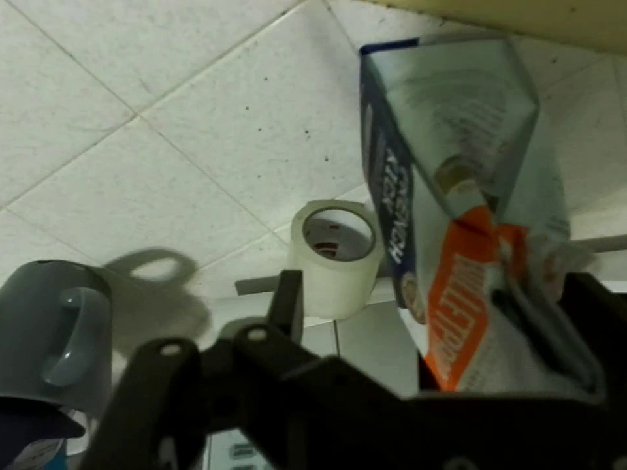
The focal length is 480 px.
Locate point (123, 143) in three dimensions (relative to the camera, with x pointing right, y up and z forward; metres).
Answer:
(-0.102, 0.049, 0.263)

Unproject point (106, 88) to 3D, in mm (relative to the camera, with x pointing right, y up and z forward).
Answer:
(-100, 71, 238)

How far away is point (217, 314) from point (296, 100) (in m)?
0.20

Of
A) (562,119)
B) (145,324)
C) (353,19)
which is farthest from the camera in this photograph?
(145,324)

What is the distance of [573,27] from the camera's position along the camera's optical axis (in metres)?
0.22

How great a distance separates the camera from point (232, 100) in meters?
0.25

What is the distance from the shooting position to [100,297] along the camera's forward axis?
320 millimetres

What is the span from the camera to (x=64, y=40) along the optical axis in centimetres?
22.0

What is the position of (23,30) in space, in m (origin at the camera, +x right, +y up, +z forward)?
(-0.126, 0.089, 0.216)

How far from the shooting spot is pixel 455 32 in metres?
0.23

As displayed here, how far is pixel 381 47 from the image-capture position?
22.6 cm

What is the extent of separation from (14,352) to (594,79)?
0.34 meters

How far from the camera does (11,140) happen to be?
0.840 ft

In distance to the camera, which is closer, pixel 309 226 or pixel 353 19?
pixel 353 19

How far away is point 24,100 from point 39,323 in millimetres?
125

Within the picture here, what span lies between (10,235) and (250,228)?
146 millimetres

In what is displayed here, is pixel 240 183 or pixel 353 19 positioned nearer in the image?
pixel 353 19

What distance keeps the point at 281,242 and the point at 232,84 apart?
125 millimetres

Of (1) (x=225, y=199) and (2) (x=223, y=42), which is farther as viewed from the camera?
(1) (x=225, y=199)

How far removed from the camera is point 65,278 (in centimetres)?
31.7

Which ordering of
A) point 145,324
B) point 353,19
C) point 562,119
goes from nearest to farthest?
point 353,19, point 562,119, point 145,324

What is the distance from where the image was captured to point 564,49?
0.23 m

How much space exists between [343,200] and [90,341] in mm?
175
